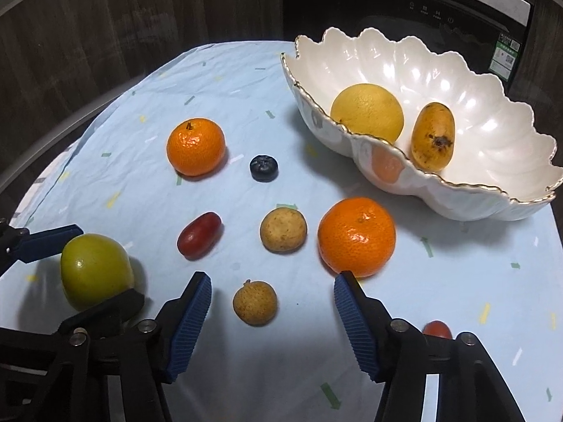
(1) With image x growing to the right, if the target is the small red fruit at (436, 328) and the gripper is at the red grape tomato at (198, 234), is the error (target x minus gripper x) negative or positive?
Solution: Positive.
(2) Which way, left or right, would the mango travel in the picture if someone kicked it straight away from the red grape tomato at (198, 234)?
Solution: Right.
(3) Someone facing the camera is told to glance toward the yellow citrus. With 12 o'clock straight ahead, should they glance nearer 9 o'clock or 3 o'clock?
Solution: 9 o'clock.
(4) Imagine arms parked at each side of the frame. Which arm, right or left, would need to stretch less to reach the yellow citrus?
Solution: Right.
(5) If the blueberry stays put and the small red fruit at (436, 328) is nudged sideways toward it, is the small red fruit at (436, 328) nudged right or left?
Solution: Left.
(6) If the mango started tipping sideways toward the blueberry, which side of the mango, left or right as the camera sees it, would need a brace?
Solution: Left.
